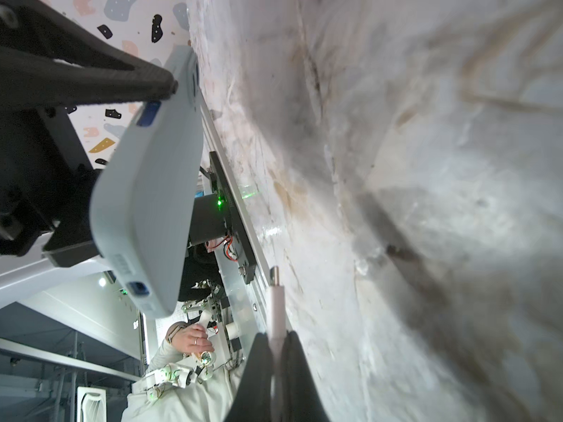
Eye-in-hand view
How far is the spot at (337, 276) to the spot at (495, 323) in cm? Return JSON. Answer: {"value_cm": 7}
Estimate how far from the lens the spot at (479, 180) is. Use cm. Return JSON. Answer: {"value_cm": 6}
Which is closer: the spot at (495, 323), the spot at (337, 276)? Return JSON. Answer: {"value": "spot at (495, 323)"}
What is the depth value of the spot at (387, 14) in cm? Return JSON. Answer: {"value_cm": 7}
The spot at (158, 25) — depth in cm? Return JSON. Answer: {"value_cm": 41}
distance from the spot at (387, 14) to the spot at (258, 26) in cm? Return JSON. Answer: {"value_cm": 10}
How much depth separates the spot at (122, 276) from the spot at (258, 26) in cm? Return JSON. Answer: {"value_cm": 7}
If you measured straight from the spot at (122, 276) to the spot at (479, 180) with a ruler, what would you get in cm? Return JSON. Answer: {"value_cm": 10}
